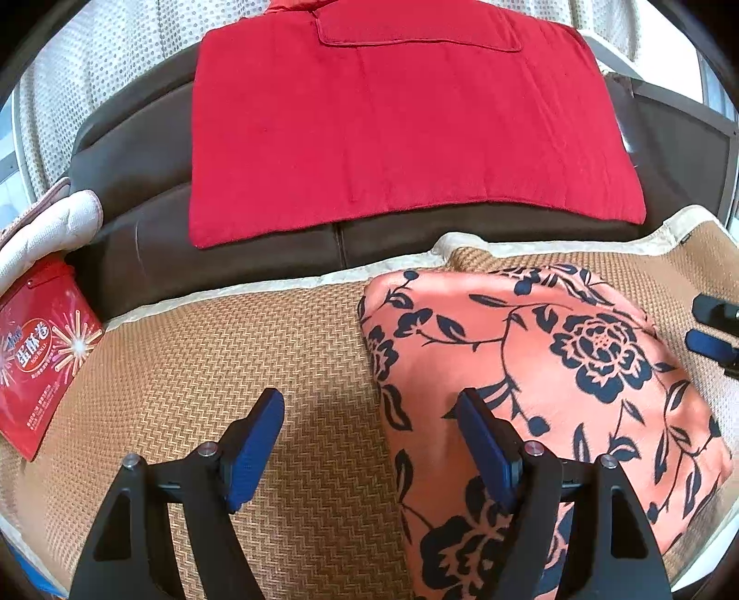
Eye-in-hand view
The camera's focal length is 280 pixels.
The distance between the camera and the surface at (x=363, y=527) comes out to 14 centimetres.
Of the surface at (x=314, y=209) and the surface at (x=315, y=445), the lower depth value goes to the surface at (x=315, y=445).
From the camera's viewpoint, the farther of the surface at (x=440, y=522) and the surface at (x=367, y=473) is the surface at (x=367, y=473).
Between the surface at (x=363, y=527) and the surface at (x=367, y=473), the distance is 4 centimetres.
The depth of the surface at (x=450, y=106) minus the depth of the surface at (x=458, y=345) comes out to 18 centimetres.
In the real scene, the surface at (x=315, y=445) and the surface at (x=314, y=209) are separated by 29 centimetres, point to point.
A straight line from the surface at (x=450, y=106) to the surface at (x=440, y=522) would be 47 centimetres long.
